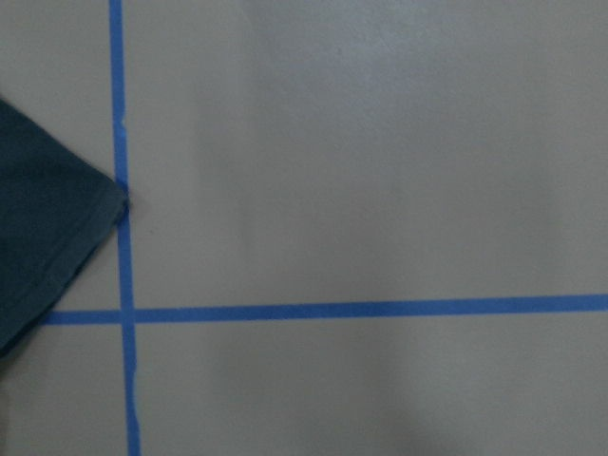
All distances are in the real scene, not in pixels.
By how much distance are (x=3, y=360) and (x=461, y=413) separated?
32.2cm

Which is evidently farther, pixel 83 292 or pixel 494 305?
pixel 83 292

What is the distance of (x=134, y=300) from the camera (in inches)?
12.02

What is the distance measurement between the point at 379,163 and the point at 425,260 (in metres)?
0.068

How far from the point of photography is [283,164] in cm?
29.1

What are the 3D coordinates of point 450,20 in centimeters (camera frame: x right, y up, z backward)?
(9.2, 13.0, -27.7)

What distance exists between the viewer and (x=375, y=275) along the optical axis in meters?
0.282

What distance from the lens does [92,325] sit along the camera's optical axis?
310 mm

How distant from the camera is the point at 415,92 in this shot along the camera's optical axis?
280 millimetres

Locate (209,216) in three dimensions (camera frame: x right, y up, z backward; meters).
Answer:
(-0.065, 0.007, -0.298)

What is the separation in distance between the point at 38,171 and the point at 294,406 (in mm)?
246

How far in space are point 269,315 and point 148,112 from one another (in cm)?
16.5

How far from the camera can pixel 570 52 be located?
0.267 m

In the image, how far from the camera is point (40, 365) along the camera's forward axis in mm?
316

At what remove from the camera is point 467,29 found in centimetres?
27.6

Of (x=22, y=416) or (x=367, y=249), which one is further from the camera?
(x=22, y=416)

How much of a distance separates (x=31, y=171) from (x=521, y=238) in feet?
1.109

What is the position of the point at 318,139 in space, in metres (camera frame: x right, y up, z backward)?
(0.009, 0.057, -0.288)

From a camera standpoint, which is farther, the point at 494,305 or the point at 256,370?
the point at 256,370

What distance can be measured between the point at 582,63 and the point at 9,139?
0.392m

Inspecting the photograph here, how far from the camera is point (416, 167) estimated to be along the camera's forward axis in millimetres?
279
